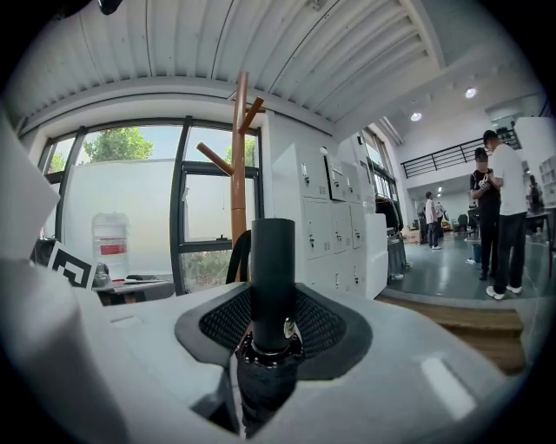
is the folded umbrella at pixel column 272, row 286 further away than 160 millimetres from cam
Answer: No.
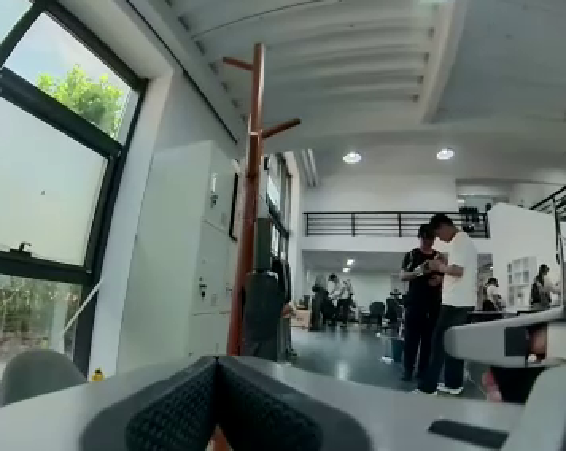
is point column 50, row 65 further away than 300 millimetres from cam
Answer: Yes.
